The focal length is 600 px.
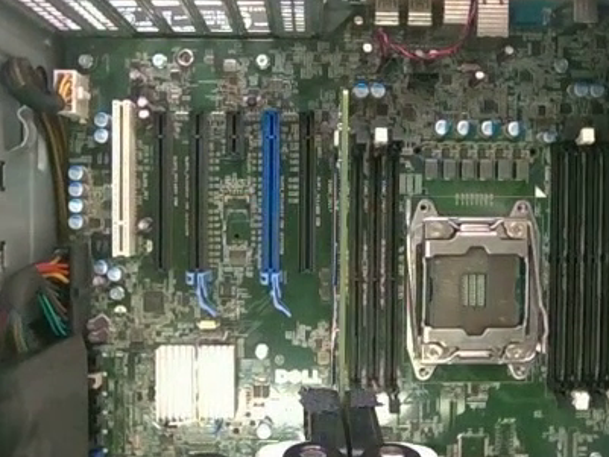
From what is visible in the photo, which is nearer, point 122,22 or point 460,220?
point 122,22

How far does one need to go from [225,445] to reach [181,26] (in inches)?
9.32

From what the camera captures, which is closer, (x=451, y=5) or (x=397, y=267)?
(x=451, y=5)

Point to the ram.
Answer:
(343,231)

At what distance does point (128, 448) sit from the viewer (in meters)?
0.346

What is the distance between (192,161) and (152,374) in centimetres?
12.4

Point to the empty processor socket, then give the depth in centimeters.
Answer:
(476, 289), 33.9 centimeters

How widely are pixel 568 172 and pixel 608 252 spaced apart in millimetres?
52

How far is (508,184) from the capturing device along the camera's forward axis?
1.115 ft

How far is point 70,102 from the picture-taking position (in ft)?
1.034

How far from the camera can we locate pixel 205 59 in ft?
1.111

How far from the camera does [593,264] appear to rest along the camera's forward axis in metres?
0.339

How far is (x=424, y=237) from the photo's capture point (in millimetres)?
337

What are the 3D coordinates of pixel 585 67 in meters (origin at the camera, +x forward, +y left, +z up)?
(0.339, -0.162, 0.093)

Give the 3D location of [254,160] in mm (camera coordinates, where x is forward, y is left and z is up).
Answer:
(340, 28, 39)

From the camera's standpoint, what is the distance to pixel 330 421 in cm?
13.3

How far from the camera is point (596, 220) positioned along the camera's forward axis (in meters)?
0.338

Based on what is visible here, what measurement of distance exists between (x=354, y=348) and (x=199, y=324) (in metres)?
0.089

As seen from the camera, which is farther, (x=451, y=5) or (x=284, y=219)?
(x=284, y=219)
